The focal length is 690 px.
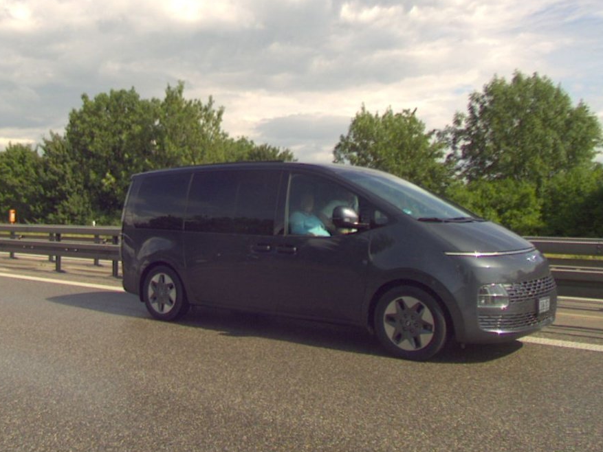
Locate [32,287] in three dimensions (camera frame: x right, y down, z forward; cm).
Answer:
(-488, 112, 1194)

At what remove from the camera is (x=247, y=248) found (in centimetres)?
770

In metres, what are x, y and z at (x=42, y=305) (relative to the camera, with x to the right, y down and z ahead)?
(-3.92, 1.20, 10.00)

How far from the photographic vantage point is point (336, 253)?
7137 mm

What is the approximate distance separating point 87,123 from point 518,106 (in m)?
30.9

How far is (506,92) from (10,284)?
3191cm

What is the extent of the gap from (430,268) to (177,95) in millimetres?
43612

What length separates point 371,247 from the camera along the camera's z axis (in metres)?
7.05

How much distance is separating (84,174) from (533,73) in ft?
111

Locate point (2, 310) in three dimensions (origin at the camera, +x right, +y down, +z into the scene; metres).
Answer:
(-4.18, 1.18, 9.11)

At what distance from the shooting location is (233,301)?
7.96 m

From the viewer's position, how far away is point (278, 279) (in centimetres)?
757

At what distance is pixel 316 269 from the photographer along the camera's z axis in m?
7.28

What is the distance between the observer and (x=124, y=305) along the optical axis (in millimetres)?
8925

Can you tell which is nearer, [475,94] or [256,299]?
[256,299]

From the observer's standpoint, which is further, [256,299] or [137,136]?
[137,136]

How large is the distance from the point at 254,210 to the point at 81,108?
55595mm

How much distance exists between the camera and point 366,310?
7031 mm

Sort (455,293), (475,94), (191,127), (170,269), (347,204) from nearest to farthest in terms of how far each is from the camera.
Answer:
(455,293)
(347,204)
(170,269)
(475,94)
(191,127)

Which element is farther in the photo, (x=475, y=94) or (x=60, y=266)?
(x=475, y=94)

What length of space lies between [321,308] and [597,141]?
34251 mm

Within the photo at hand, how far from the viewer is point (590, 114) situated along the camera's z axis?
38.3 meters

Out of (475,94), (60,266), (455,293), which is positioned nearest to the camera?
(455,293)
